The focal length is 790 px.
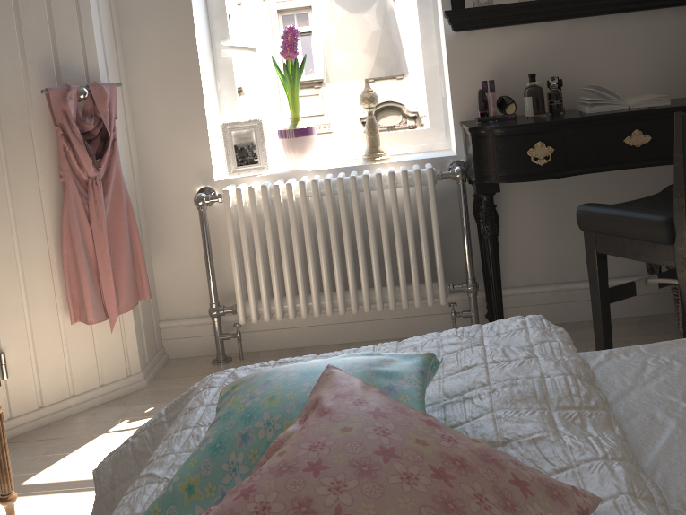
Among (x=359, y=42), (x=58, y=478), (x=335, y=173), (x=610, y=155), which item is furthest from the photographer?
(x=335, y=173)

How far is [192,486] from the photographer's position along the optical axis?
100 cm

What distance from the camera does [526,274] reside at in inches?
122

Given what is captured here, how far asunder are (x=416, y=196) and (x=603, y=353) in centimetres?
149

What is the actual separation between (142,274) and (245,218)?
421mm

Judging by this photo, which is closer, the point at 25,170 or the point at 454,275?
the point at 25,170

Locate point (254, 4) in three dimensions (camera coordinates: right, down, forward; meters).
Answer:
(-0.37, -1.04, 3.17)

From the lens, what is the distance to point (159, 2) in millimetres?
2947

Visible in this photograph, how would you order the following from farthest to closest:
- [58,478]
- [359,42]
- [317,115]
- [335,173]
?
[317,115], [335,173], [359,42], [58,478]

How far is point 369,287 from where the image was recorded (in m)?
3.04

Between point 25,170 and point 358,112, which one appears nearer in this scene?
point 25,170

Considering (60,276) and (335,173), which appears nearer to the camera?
(60,276)

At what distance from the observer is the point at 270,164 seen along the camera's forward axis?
3336mm

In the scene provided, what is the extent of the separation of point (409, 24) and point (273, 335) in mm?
1369

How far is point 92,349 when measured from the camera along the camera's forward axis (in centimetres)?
285

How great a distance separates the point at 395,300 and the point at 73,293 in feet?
3.74

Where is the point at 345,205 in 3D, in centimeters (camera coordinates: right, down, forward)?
(1, -19, 292)

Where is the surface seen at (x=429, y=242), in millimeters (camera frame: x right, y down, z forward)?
(339, -59, 3100)

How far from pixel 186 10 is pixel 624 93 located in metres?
1.70

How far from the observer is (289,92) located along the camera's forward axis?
10.1 ft

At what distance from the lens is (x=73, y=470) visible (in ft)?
7.88

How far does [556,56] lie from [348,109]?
867mm

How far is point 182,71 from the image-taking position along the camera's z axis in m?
3.00
